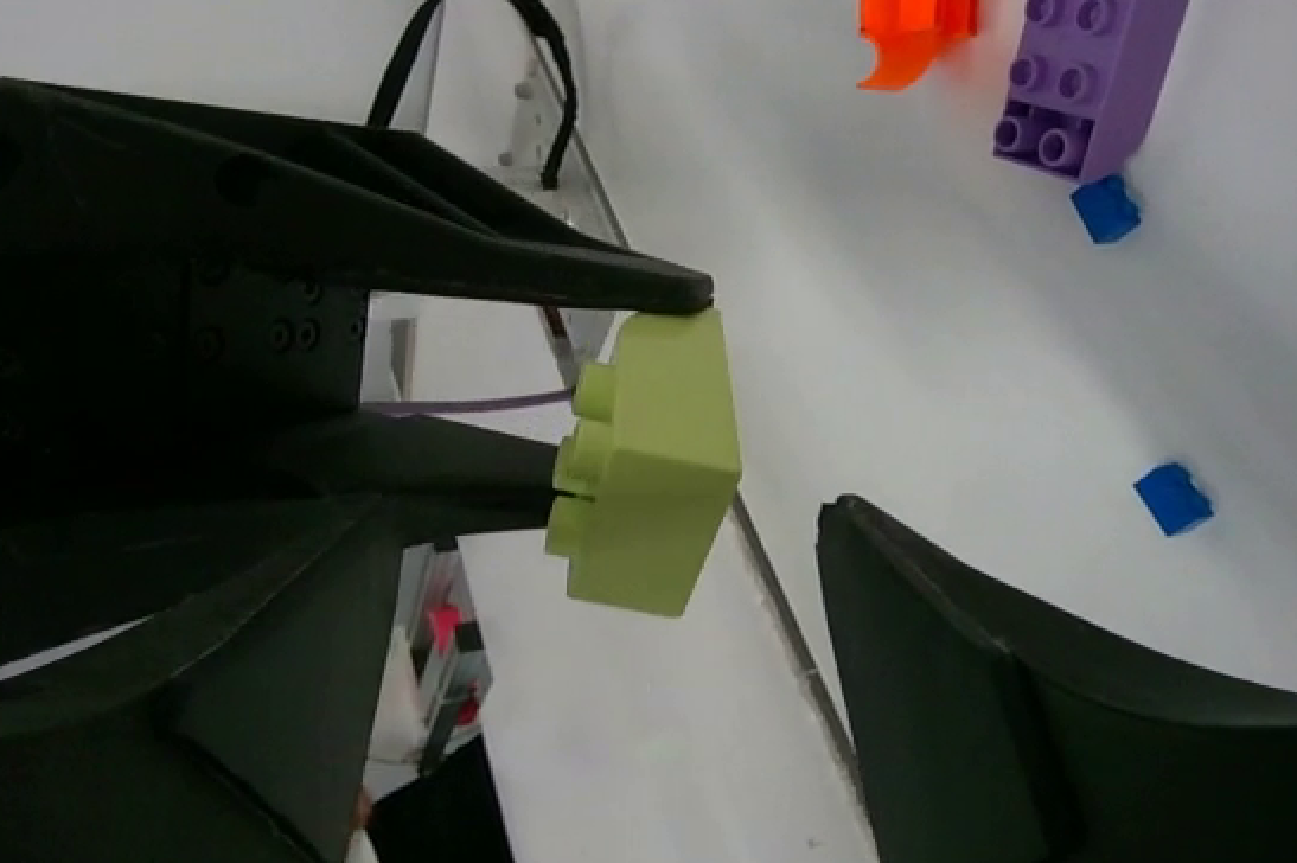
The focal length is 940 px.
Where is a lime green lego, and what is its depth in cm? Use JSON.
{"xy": [648, 470], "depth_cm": 13.4}
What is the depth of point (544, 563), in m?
0.703
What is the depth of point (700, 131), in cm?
44.1
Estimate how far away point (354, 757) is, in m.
0.120
